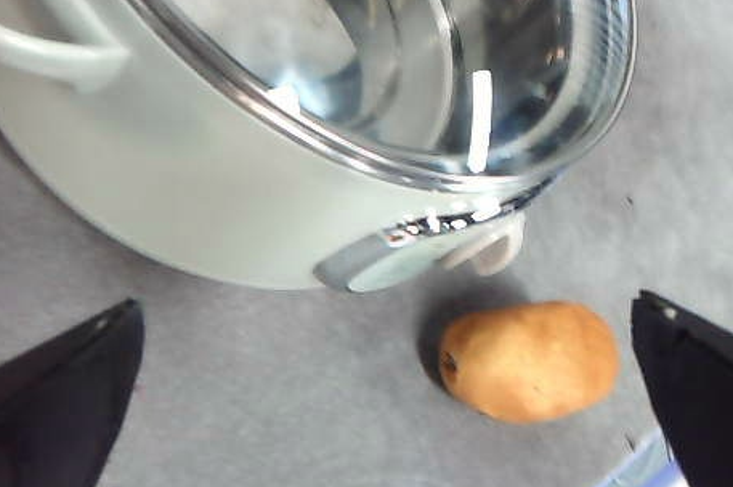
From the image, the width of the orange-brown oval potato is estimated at 5.4 cm.
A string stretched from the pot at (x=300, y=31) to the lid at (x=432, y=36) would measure 6.9 cm.
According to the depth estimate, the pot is 38.3 cm from the camera.
